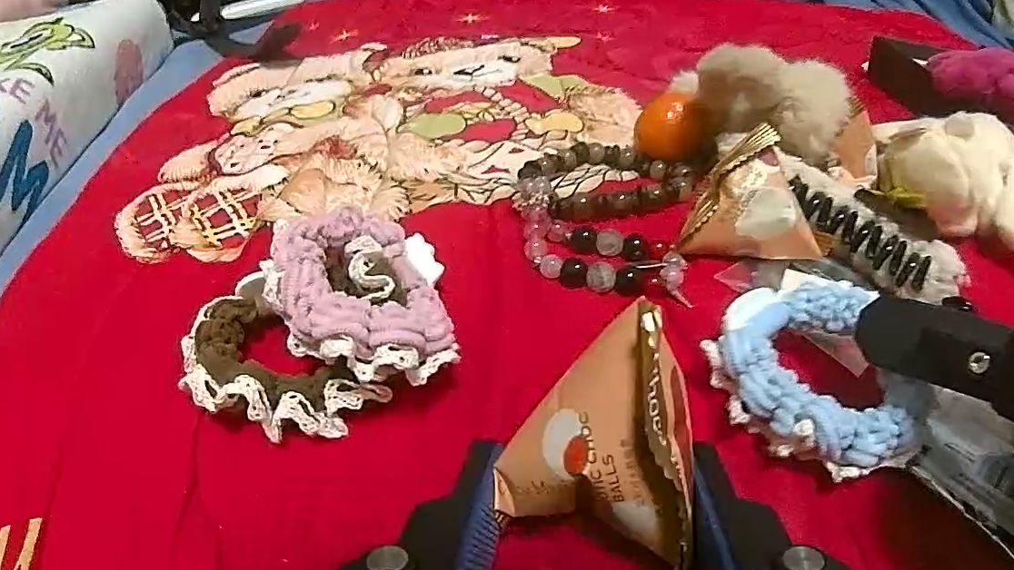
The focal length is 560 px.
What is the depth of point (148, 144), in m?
0.256
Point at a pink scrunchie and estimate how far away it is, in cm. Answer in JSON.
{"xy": [359, 278], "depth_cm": 15.0}
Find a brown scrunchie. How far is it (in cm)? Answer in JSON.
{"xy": [272, 382], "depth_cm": 12.8}
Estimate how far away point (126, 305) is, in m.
0.158
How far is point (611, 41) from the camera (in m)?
0.431
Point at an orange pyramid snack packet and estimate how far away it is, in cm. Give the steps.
Position in the image: (604, 442)
Opposite edges: (513, 436), (691, 436)
Apparent span = 691 - 513 = 178 px
Real span ~ 3.9 cm
Distance from the camera = focal length * real span / apparent span = 560 * 3.9 / 178 = 12.3 cm
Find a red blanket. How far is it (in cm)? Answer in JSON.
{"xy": [136, 433], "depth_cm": 12.2}
